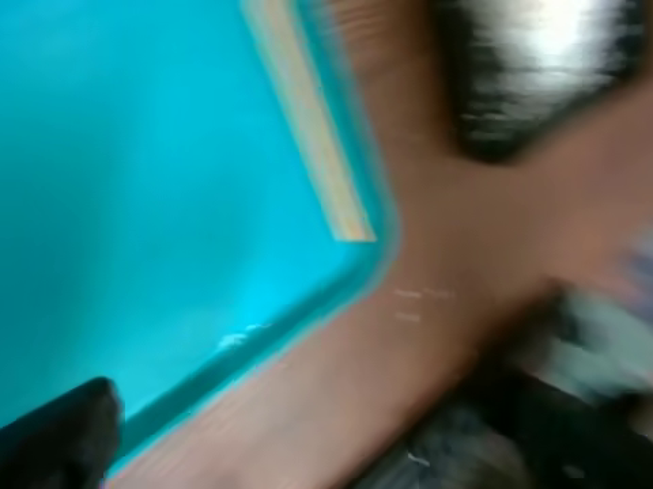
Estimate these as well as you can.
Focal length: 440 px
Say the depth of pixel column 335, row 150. 29.6 cm
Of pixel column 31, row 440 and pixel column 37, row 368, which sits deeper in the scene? pixel column 37, row 368
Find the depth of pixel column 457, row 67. 32.5 cm
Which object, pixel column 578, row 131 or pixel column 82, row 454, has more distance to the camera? pixel column 578, row 131
